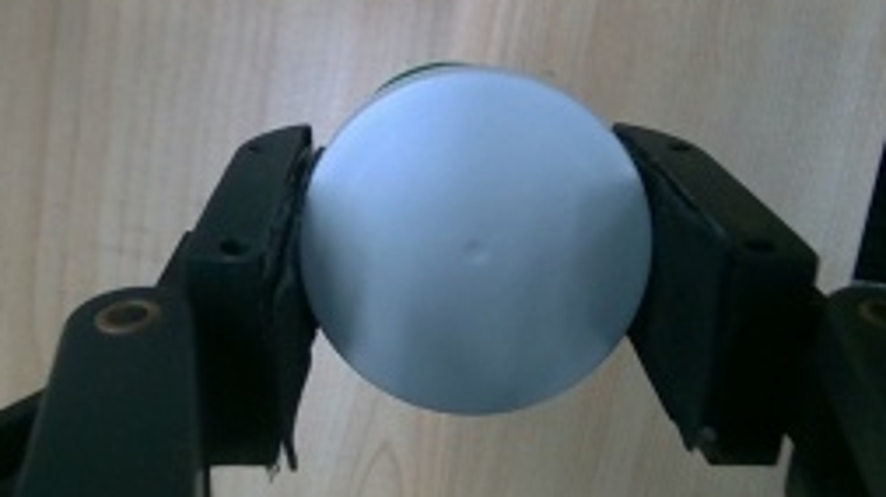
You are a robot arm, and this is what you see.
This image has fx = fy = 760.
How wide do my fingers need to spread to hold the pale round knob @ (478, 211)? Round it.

0.04 m

